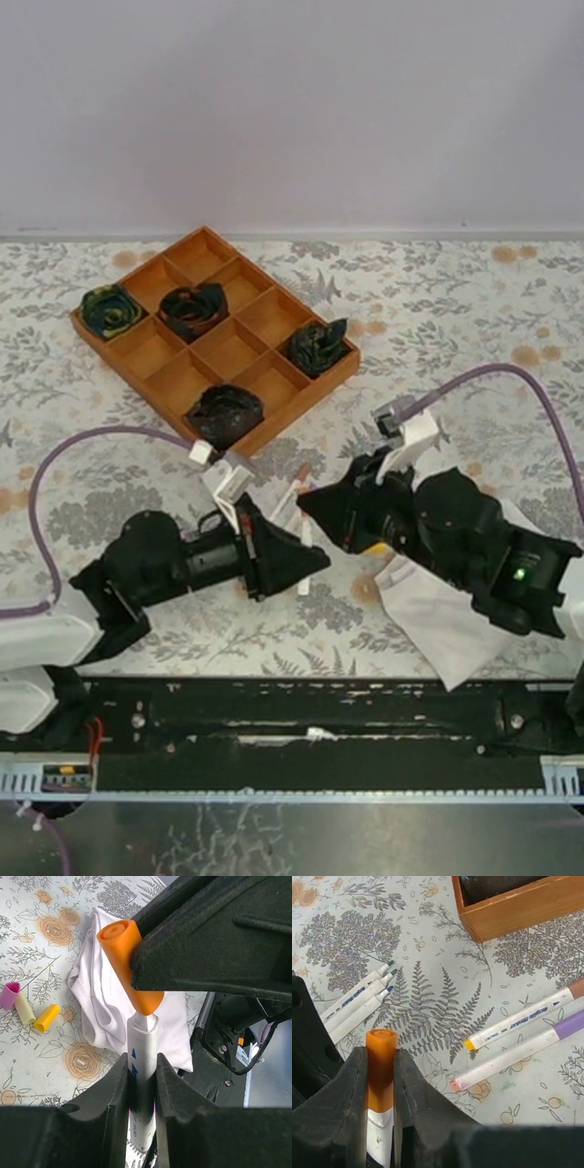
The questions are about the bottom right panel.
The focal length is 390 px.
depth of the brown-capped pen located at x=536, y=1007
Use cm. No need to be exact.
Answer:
32 centimetres.
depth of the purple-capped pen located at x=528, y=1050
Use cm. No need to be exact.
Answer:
31 centimetres.
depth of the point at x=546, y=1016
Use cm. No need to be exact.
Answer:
32 centimetres.
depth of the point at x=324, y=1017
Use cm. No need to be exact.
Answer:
40 centimetres.
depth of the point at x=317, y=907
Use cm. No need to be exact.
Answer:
49 centimetres.
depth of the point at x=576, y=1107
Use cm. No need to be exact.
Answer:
29 centimetres.
